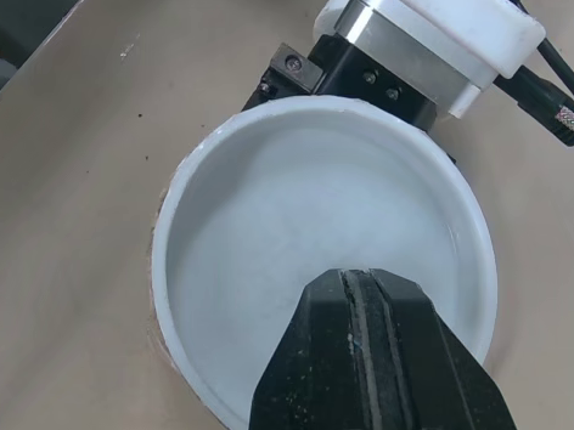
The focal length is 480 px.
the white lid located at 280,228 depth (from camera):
0.107 m
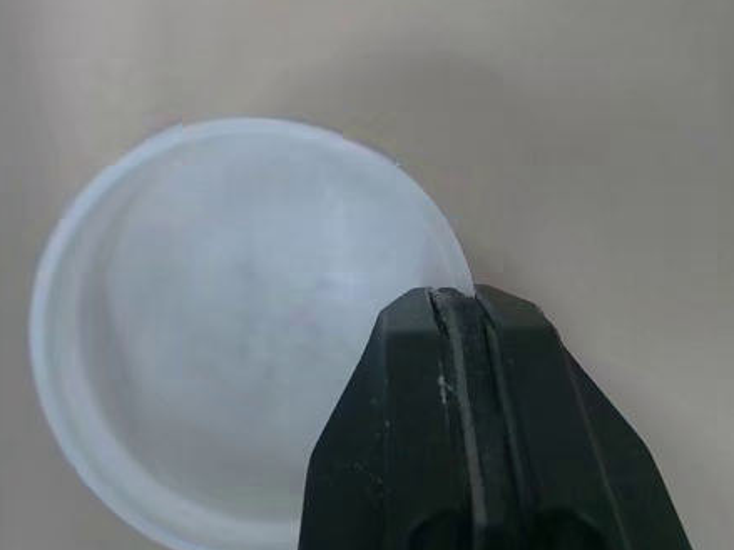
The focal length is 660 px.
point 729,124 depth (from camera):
0.100 m
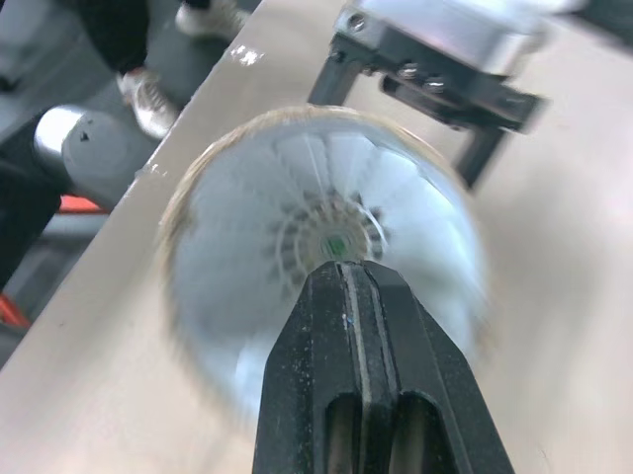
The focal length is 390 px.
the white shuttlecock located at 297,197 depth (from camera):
0.138 m
